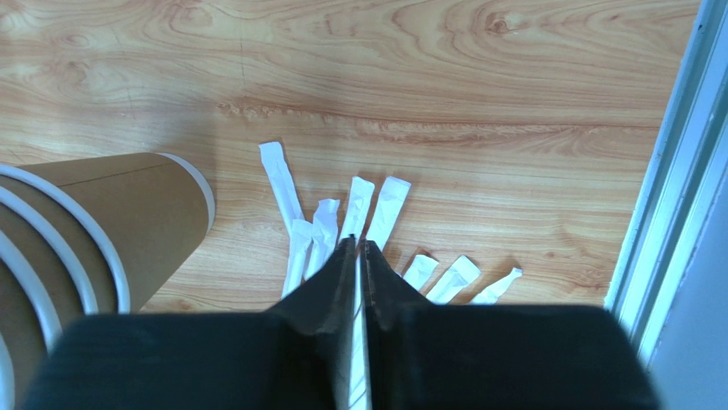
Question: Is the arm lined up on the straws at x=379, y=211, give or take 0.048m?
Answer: yes

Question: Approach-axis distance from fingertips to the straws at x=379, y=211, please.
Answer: 1.8in

